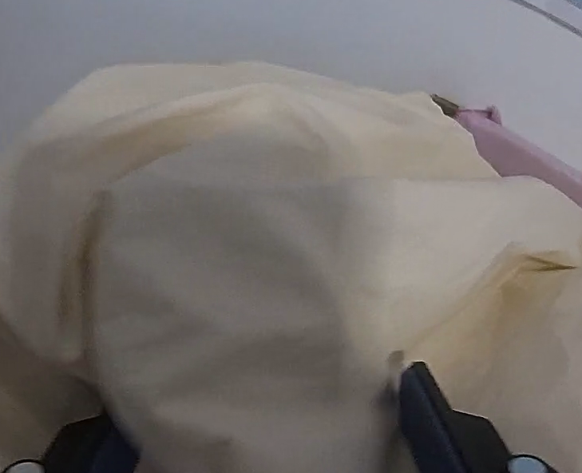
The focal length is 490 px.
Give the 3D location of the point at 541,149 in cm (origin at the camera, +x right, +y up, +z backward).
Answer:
(15.9, 5.6, -28.2)

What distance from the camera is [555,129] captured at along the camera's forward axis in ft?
0.912

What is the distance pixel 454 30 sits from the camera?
283 mm

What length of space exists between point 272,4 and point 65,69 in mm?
252

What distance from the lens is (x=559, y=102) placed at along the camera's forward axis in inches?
10.58

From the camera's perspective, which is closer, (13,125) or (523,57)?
(523,57)

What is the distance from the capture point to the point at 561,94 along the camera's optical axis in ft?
0.871

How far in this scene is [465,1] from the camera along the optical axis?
10.60 inches

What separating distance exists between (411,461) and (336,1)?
296mm

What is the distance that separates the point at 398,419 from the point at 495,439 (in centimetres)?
2.5

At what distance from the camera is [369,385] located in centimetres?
10.5

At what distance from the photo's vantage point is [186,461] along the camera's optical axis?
9.1cm

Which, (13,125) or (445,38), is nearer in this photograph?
(445,38)

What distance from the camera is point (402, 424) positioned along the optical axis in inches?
3.95

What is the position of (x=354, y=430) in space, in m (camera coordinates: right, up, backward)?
(0.014, -0.041, -0.099)

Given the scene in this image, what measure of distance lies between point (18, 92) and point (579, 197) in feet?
1.878

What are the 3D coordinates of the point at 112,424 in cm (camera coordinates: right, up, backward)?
(-3.6, -3.8, -9.0)

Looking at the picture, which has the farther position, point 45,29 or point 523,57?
point 45,29

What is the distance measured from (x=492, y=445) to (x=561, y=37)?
256 mm

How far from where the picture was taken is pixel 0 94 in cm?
53.0
